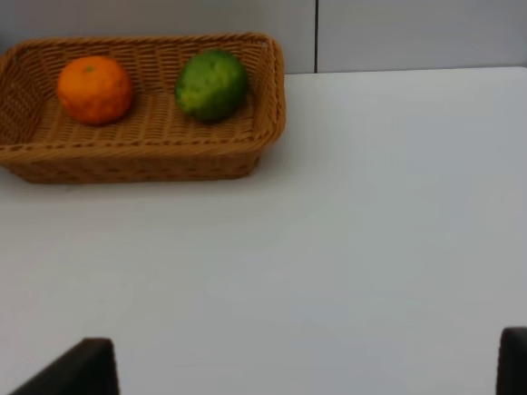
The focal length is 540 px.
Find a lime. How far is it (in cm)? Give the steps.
Location: (212, 81)
Edges: (197, 117), (229, 52)
Apparent span = √((229 - 197)² + (117 - 52)²) = 72 px
Real span ≈ 7.9 cm
Distance = focal length × real span / apparent span = 540 × 7.9 / 72 = 59.2 cm
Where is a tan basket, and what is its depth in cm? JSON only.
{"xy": [156, 144], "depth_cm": 49.2}
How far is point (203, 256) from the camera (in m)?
0.485
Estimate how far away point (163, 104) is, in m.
0.623
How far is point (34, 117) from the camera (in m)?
0.598
